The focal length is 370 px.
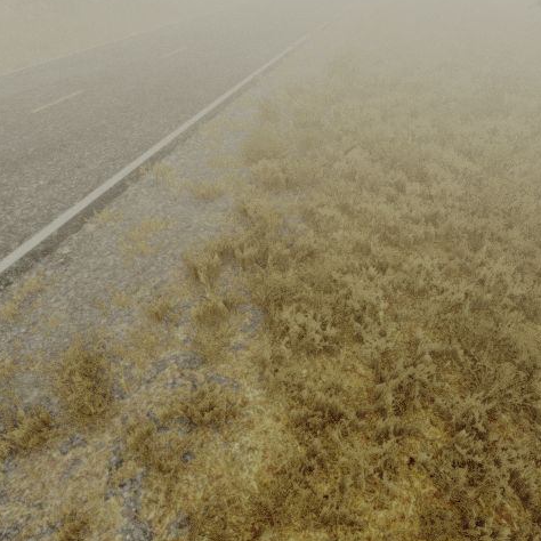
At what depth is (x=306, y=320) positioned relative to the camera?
3.90m

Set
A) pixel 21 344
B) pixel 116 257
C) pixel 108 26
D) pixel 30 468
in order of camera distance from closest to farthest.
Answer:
pixel 30 468, pixel 21 344, pixel 116 257, pixel 108 26

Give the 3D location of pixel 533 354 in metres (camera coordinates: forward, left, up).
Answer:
(3.56, -2.73, -0.87)

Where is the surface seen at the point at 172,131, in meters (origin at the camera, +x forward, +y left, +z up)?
(8.63, 2.22, 3.22)

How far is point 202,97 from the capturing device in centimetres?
1034

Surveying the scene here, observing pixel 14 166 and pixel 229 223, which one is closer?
pixel 229 223

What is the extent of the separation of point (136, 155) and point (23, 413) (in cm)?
547

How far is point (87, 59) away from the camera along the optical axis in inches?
519

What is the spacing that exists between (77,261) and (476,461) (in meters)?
5.56

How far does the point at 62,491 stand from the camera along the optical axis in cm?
337

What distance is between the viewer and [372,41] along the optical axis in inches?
644

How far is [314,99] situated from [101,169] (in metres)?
5.97

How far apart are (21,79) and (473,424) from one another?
563 inches

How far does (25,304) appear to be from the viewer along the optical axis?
16.4 feet

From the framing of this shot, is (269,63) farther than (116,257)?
Yes

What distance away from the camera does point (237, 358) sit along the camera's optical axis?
430cm

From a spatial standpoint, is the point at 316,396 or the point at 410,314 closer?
the point at 316,396

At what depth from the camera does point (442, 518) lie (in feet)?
10.2

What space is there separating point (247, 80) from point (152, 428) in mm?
11090

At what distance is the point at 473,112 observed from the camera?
31.5 feet

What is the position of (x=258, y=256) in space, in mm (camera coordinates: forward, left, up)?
(5453, 153, 218)

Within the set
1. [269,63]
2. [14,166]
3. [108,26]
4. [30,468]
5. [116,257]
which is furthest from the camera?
[108,26]

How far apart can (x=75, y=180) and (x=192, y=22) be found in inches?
654
